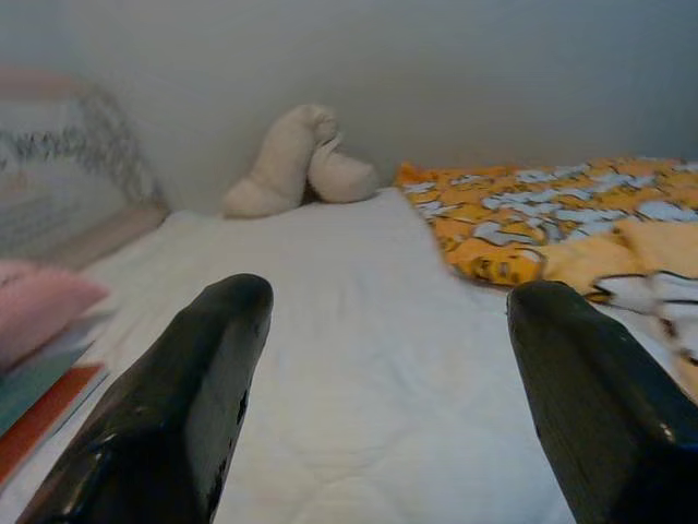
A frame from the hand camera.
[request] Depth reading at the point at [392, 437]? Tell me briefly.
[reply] Roughly 39.6 cm.
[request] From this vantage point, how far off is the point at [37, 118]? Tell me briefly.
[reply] Around 103.1 cm.
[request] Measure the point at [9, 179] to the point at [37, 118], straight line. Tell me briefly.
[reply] 20.8 cm or so.
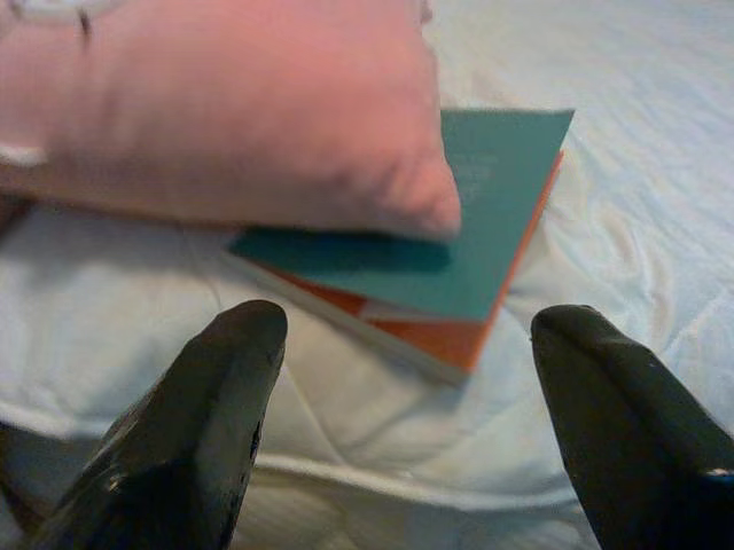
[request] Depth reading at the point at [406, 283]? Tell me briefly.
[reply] Roughly 23.9 cm.
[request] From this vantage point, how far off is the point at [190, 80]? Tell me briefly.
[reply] Around 20.1 cm.
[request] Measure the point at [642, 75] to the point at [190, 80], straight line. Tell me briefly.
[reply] 50.6 cm or so.
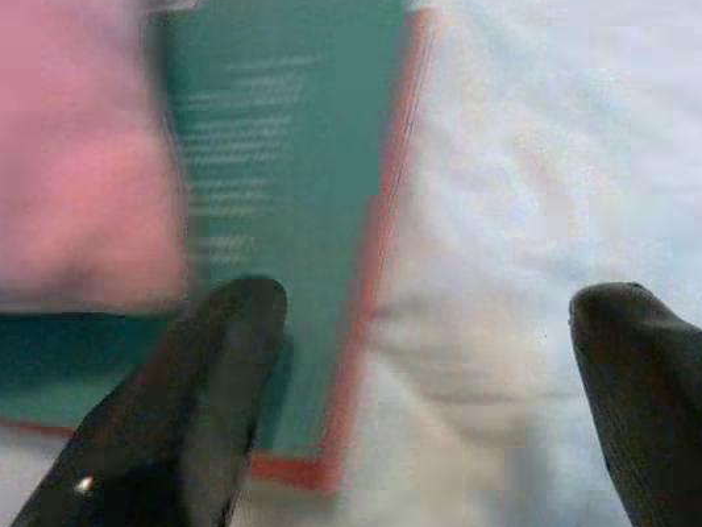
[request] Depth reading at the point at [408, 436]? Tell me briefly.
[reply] Roughly 16.0 cm.
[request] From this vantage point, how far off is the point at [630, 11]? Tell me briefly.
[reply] Around 25.7 cm.
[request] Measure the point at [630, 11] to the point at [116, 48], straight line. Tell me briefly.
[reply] 24.4 cm or so.
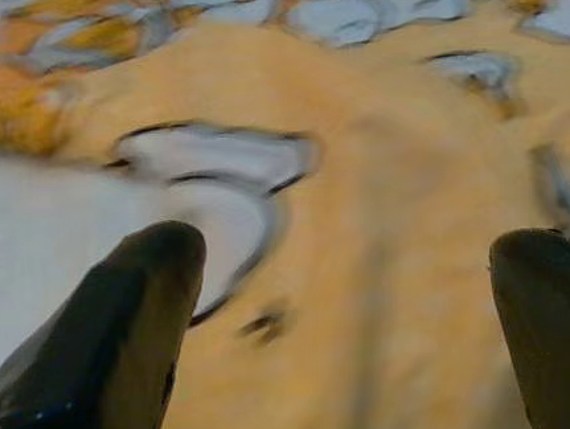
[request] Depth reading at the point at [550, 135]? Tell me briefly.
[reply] Roughly 32.9 cm.
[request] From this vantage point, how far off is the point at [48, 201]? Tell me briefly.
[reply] Around 39.5 cm.
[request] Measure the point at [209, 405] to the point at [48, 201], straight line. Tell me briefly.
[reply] 22.2 cm or so.
